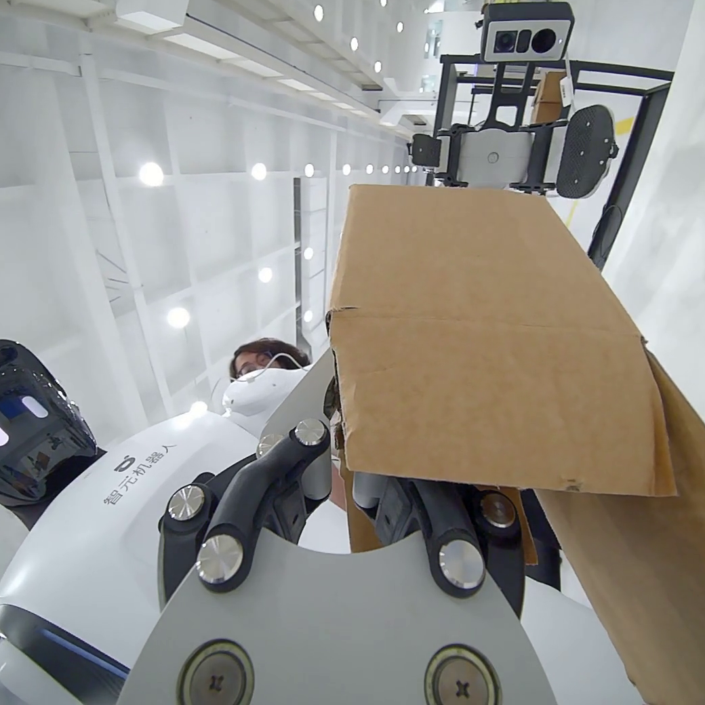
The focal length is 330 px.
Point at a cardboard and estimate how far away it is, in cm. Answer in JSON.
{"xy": [489, 355], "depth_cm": 7.1}
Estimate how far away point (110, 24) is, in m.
2.63
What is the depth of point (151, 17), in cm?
249.6
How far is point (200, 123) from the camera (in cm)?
369.0
